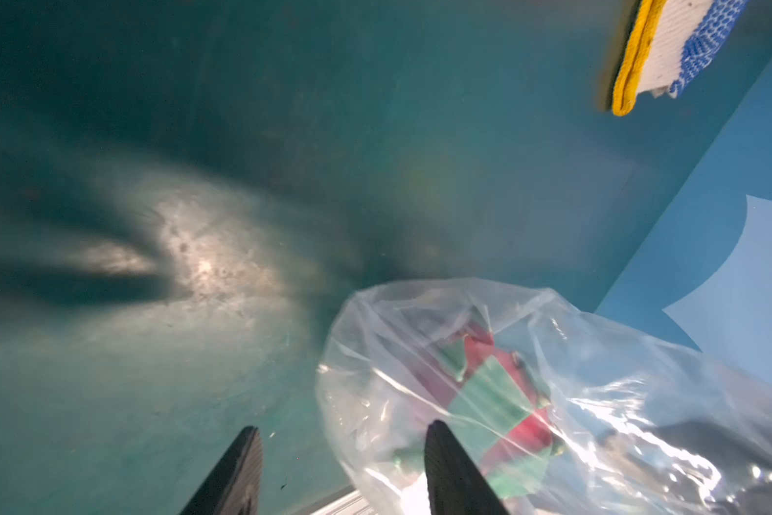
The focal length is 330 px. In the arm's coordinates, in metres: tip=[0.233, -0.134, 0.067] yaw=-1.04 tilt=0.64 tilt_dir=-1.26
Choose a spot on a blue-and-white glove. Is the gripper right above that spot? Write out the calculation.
Blue-and-white glove: pixel (679, 19)
Spot straight below the gripper: (261, 306)
Offset right in the image ≈ 0.273 m
Offset up in the image ≈ 0.086 m
Image right, in the arm's axes = (cos(yaw), sin(yaw)) = (cos(-1.04), sin(-1.04)) = (0.506, -0.862)
Image up, in the arm's axes = (-sin(yaw), cos(yaw)) = (0.862, 0.506)
Move = offset right × image right + offset up × image up = 0.273 × (0.506, -0.862) + 0.086 × (0.862, 0.506) = (0.212, -0.192) m
Goal = tip + move = (0.233, -0.134) + (0.212, -0.192) = (0.445, -0.326) m
Distance to move = √(0.212² + (-0.192)²) = 0.286 m
Lined up (within 0.02 m)? 0.286 ≥ 0.02, so no
